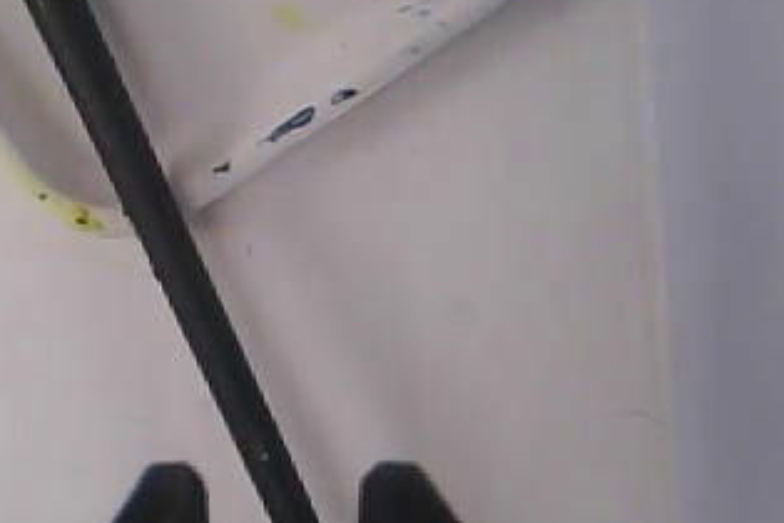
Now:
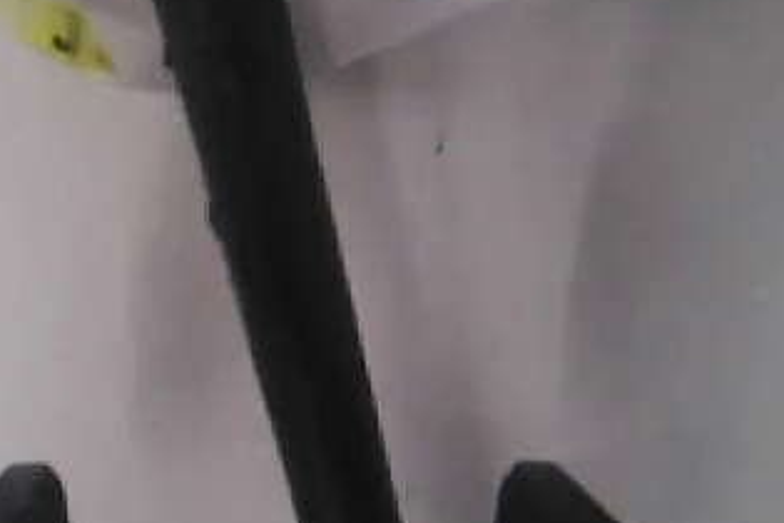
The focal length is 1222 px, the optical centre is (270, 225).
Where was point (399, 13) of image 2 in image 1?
[214, 185]
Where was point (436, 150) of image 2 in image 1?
[248, 251]
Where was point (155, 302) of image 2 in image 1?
[135, 349]
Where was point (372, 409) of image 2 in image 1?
[244, 369]
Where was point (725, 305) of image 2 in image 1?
[397, 300]
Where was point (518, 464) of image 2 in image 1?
on the gripper
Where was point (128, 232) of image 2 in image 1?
[117, 316]
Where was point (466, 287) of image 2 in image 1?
[277, 314]
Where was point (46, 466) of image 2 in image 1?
on the gripper
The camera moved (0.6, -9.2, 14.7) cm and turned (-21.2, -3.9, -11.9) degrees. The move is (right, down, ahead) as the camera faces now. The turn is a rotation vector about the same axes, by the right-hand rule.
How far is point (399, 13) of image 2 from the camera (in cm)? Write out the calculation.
Match in image 1: (214, 185)
Lens distortion: small
With the camera's turn undone = (214, 185) rotated by (21.2, 3.9, 11.9) degrees = (357, -295)
Parallax in y = -295 - 13 = -308 px
Pixels from centre = -295 - 225 = -520 px
Depth = (focal length · move down - pixels from centre · move ahead) / parallax = (1222 · (-9.2) - (-520) · 14.7) / (-308) = (-11242.4 - (-7644)) / (-308) = -3598.4 / (-308) = 11.7 cm
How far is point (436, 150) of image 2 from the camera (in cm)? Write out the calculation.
Match in image 1: (248, 251)
Lens distortion: small
With the camera's turn undone = (248, 251) rotated by (21.2, 3.9, 11.9) degrees = (377, -213)
Parallax in y = -213 - 150 = -363 px
Pixels from centre = -213 - 225 = -438 px
Depth = (focal length · move down - pixels from centre · move ahead) / parallax = (1222 · (-9.2) - (-438) · 14.7) / (-363) = (-11242.4 - (-6438.6)) / (-363) = -4803.8 / (-363) = 13.2 cm
